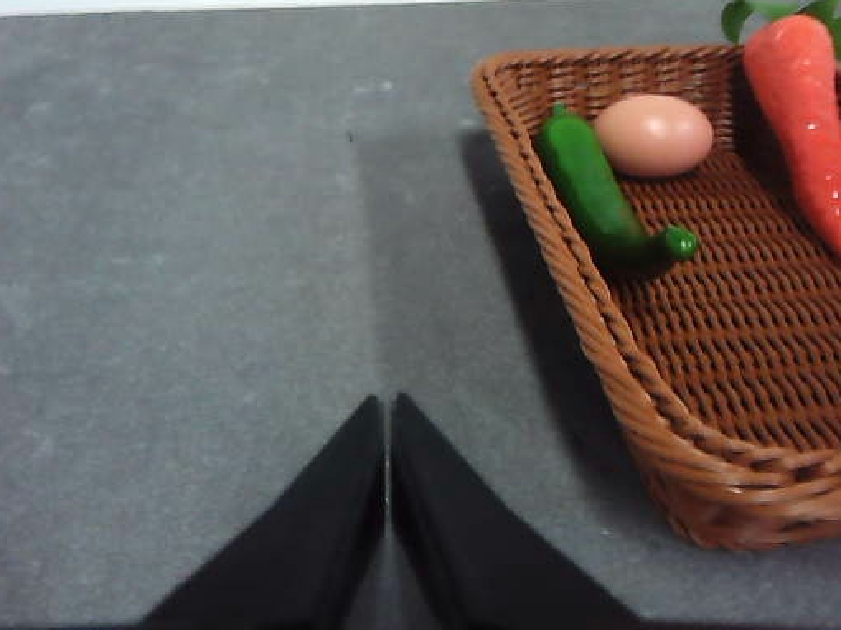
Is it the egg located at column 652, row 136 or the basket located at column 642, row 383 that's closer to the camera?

the basket

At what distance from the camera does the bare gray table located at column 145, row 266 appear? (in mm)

361 mm

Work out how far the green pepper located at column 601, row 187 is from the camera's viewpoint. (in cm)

34 cm

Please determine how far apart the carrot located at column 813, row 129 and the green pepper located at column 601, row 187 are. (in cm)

11 cm

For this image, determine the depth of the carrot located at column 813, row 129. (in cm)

36 cm

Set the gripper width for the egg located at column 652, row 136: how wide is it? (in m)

0.06 m

